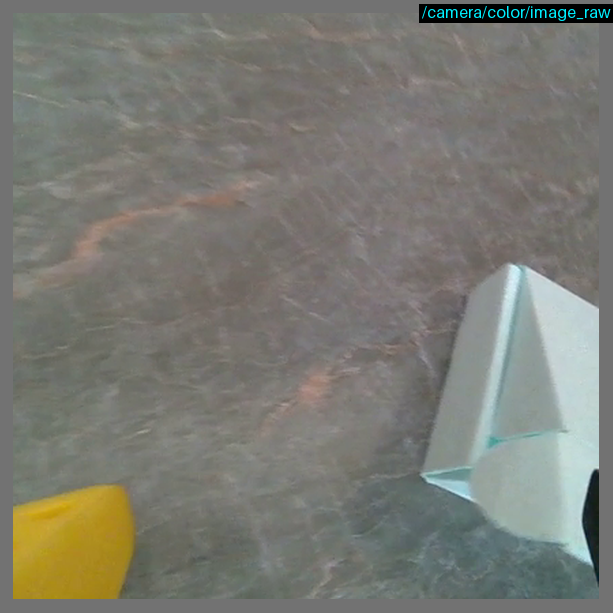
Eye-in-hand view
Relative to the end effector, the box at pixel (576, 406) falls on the right.
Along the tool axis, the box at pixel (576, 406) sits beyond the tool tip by 4 inches.
